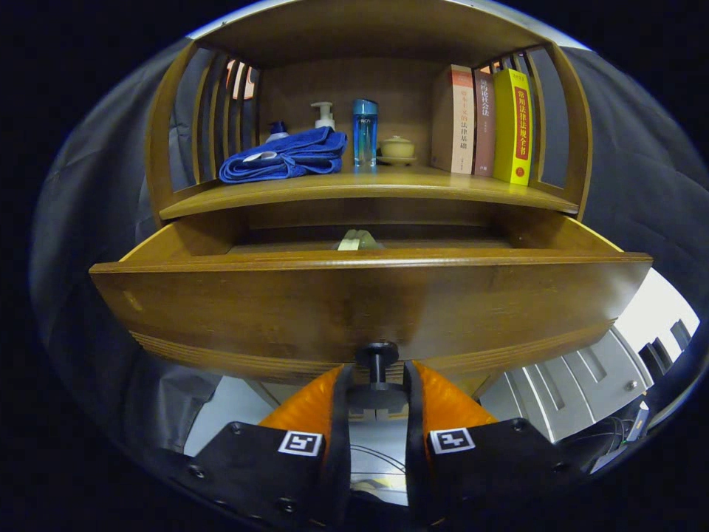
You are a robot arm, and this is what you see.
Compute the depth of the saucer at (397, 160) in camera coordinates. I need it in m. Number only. 0.455
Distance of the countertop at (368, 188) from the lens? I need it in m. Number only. 0.222
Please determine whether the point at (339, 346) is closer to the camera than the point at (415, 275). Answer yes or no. No.
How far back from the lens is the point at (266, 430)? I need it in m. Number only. 0.063
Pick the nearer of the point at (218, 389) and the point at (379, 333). point at (379, 333)
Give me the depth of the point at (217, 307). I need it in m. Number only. 0.129
